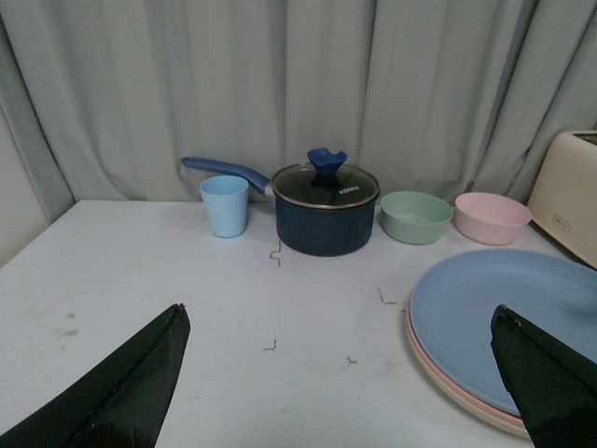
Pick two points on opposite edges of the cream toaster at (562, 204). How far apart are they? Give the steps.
Physical span ≈ 18.3 cm
Edges: (562, 133), (562, 245)
Span in the image = 245 − 133 = 112 px
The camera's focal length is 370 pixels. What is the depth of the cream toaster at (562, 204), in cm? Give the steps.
Distance = focal length × physical span ÷ span in the image = 370 × 18.3 ÷ 112 = 60.5 cm
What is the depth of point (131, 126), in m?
0.60
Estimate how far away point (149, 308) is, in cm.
47.2
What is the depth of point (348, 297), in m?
0.49
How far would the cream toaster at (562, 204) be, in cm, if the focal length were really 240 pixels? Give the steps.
Distance = focal length × physical span ÷ span in the image = 240 × 18.3 ÷ 112 = 39.2 cm
